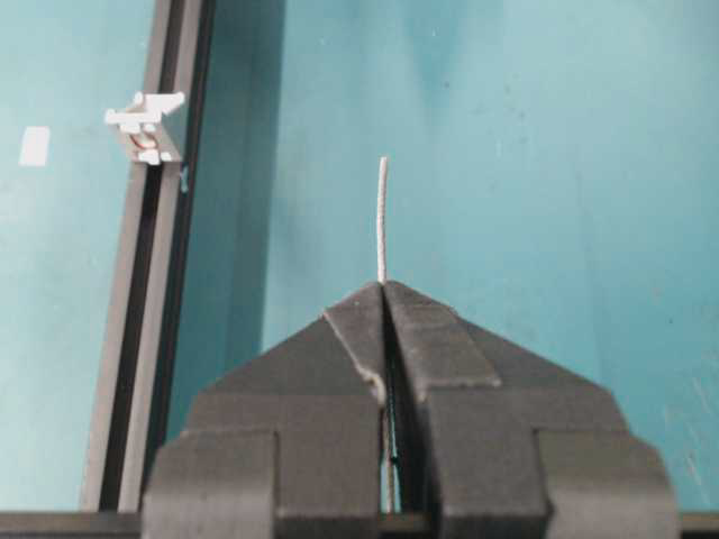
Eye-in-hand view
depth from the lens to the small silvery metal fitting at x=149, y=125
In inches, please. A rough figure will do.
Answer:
10
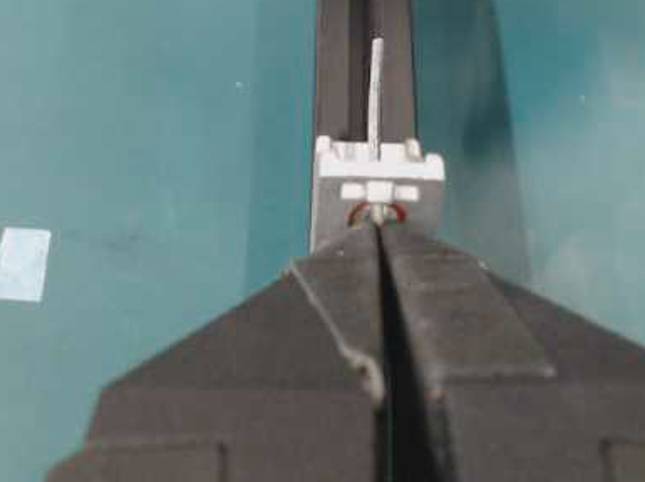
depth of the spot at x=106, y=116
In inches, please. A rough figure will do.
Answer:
10
